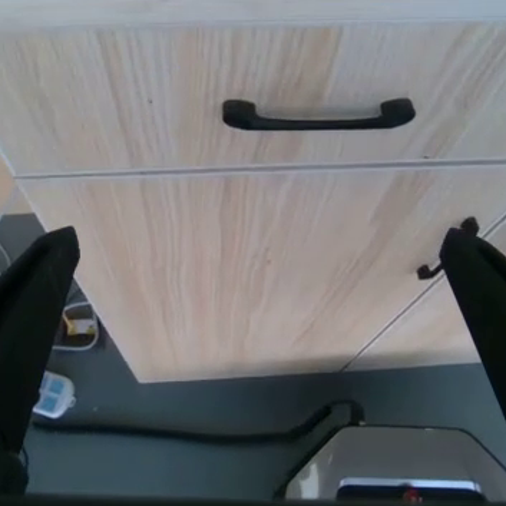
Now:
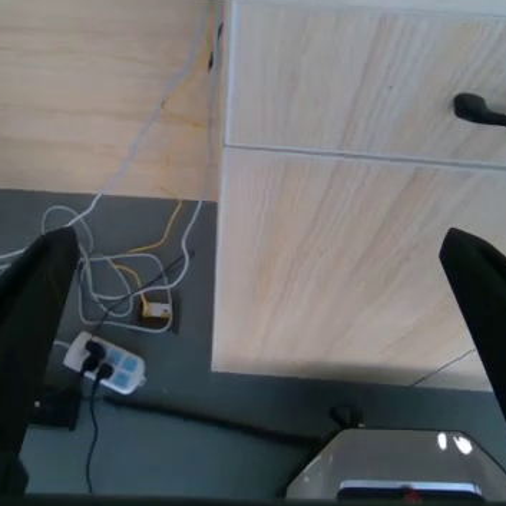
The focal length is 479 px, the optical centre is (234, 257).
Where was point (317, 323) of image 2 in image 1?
[214, 328]
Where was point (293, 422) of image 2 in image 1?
[227, 423]
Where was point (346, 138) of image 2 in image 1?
[135, 156]
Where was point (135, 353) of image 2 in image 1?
[61, 374]
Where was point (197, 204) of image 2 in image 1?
hidden
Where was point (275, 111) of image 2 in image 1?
[46, 137]
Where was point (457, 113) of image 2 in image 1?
[227, 122]
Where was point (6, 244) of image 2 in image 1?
out of view
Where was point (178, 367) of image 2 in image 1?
[107, 382]
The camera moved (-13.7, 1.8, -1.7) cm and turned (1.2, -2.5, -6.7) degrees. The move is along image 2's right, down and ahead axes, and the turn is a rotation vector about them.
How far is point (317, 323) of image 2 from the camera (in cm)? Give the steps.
Match in image 1: (214, 328)
Lens distortion: small
Corrected for the turn = (214, 328) rotated by (-1.2, 2.5, 6.7) degrees = (226, 337)
Shift in x = 226 - 317 = -91 px
Pixels from centre = 226 - 234 = -8 px
Depth = (focal length * move right - pixels from centre * move ahead) / shift = (479 * (-13.7) - (-8) * (-1.7)) / (-91) = (-6562.3 - 13.6) / (-91) = -6575.9 / (-91) = 72.3 cm
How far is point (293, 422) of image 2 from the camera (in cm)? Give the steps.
Match in image 1: (227, 423)
Lens distortion: small
Corrected for the turn = (227, 423) rotated by (-1.2, 2.5, 6.7) degrees = (228, 433)
Shift in x = 228 - 293 = -65 px
Pixels from centre = 228 - 234 = -6 px
Depth = (focal length * move right - pixels from centre * move ahead) / shift = (479 * (-13.7) - (-6) * (-1.7)) / (-65) = (-6562.3 - 10.2) / (-65) = -6572.5 / (-65) = 101.1 cm
